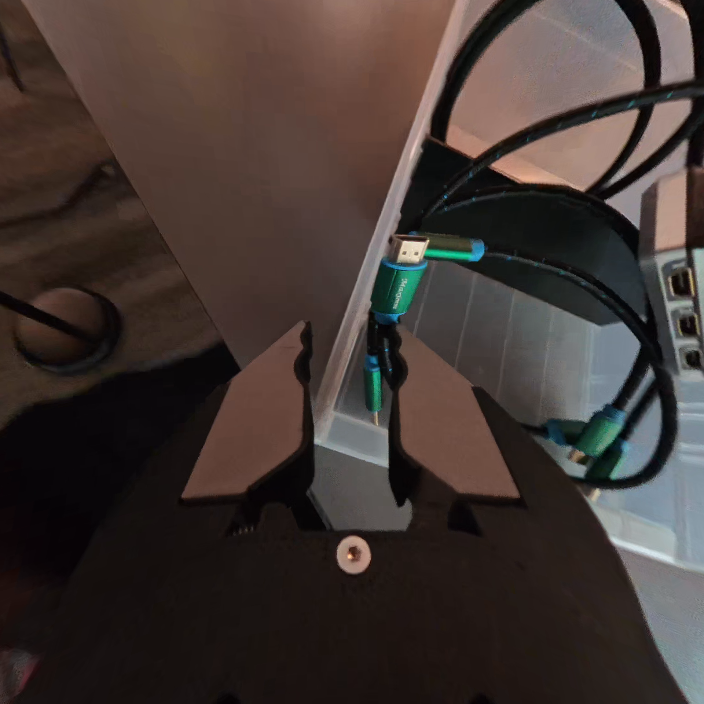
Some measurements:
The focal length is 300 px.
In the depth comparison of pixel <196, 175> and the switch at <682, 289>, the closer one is the switch at <682, 289>.
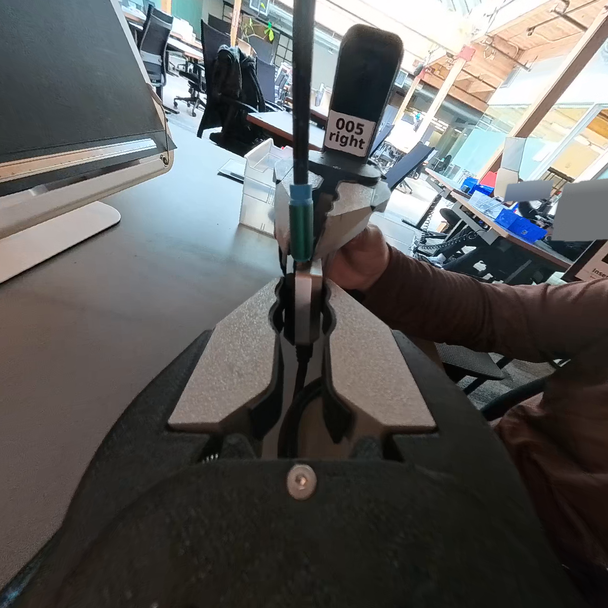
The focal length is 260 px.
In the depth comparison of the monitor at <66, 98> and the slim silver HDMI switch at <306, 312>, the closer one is the slim silver HDMI switch.
